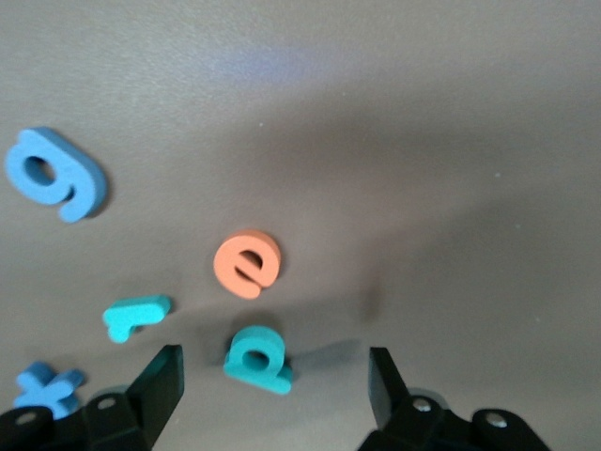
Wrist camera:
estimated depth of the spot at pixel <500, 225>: 144 mm
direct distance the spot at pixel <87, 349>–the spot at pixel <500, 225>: 186 mm
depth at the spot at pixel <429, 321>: 158 mm
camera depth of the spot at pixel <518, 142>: 134 mm
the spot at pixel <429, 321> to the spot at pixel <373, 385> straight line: 38 mm
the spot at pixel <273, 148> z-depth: 135 mm
